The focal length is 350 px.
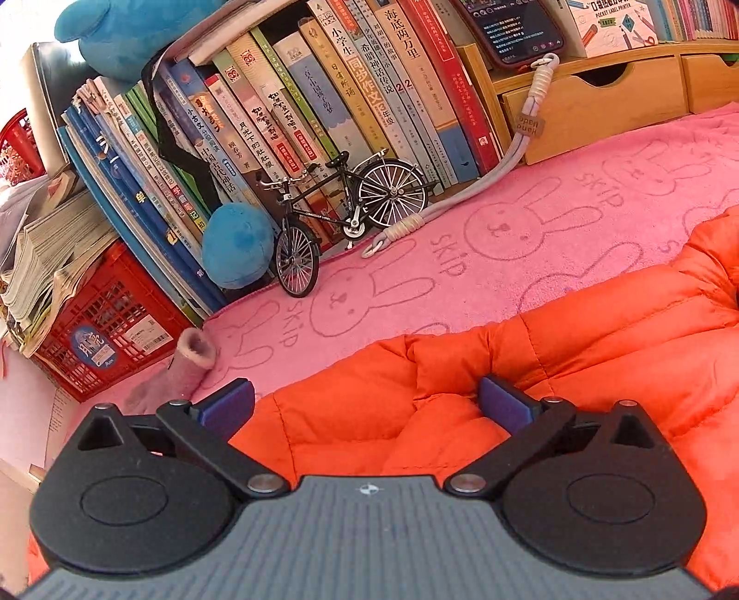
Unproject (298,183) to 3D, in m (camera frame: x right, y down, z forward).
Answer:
(-0.065, -0.108, 0.307)

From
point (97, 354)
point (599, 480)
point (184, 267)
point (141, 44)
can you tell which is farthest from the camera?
point (97, 354)

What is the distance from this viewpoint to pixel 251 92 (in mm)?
257

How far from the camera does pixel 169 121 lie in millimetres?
246

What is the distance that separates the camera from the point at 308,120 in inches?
10.97

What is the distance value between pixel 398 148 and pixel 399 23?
0.398 ft

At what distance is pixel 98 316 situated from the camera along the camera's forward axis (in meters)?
0.325

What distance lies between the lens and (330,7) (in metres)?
0.213

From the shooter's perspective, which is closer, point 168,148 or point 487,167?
point 168,148

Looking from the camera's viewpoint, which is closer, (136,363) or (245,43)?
(245,43)

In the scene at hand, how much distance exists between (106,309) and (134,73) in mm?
261

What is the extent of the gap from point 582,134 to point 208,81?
0.335 metres

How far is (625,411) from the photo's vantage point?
0.250 ft

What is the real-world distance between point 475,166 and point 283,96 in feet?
0.625

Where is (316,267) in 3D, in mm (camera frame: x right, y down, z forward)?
(-42, -25, 279)

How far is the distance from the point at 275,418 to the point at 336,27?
29.7 centimetres

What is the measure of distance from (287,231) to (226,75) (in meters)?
0.159

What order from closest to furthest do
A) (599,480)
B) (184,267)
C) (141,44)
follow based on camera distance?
(599,480)
(141,44)
(184,267)

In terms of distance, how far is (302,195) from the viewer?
0.295 meters

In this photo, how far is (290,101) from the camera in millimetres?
265

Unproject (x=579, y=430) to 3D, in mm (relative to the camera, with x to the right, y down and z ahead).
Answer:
(60, 37, 79)

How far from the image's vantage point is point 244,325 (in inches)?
12.26

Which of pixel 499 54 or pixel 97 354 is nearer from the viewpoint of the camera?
pixel 499 54
